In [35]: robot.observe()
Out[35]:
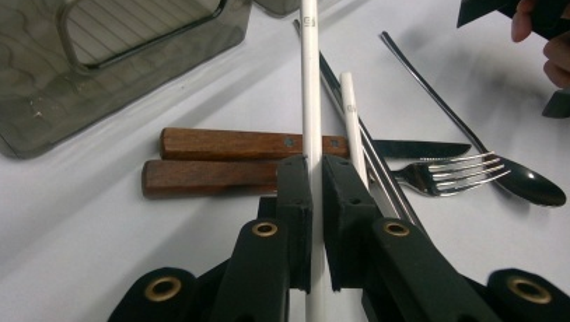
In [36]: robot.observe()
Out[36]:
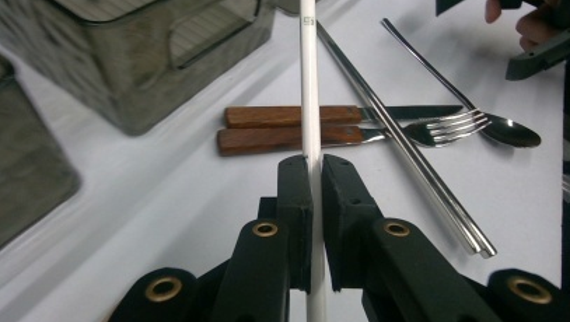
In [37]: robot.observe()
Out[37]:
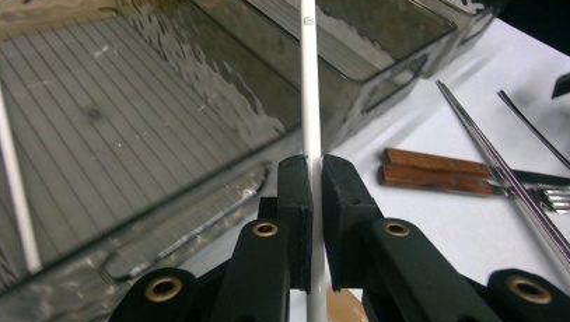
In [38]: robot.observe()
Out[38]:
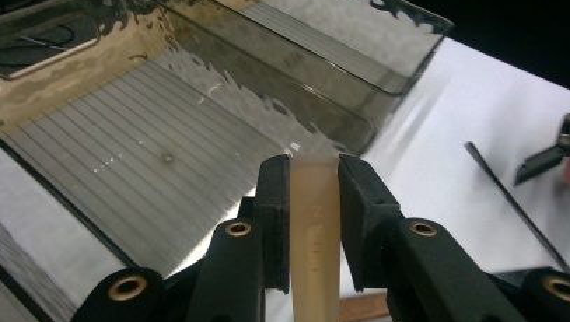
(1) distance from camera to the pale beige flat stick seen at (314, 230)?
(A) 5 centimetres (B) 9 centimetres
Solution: B
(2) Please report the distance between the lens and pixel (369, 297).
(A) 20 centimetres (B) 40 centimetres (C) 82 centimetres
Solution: A
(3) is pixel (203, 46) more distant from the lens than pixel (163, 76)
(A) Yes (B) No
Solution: B
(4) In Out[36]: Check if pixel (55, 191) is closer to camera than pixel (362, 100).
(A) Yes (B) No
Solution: A
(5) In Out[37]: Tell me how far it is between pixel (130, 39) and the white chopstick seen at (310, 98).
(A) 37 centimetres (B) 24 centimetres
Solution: B
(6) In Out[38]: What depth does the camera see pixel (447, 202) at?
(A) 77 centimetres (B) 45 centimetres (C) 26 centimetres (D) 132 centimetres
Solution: C
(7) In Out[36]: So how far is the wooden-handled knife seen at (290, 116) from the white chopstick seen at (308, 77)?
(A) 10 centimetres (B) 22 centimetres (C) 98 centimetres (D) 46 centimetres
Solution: A
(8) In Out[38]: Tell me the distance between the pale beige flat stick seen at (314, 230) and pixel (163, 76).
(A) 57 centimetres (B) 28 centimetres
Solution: B
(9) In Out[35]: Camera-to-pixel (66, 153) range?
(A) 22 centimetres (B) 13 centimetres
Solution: B
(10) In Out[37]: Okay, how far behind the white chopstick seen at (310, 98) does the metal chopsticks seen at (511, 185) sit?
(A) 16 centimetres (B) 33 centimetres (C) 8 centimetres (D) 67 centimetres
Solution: A
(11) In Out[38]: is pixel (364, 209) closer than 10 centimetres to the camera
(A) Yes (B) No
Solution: A
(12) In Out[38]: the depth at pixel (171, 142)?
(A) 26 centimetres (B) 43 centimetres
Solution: A
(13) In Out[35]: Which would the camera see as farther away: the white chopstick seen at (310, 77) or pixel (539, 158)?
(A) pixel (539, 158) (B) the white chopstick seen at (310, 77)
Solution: A
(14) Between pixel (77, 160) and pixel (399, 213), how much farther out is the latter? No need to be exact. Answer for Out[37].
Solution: 3 centimetres
